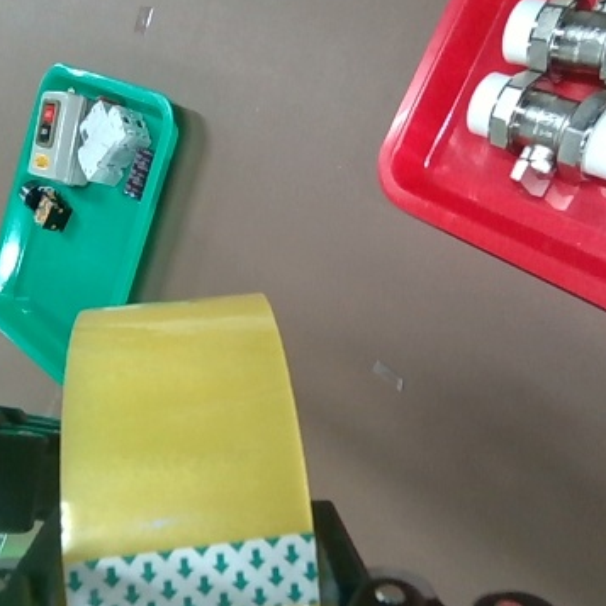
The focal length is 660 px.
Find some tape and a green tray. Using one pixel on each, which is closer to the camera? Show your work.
Tape: at (182, 460), depth: about 13.6 cm
Green tray: at (46, 274), depth: about 80.6 cm
Compare the depths: 13.6 < 80.6
Closer: tape
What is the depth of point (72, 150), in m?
0.726
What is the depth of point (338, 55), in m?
0.549
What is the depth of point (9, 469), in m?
0.208
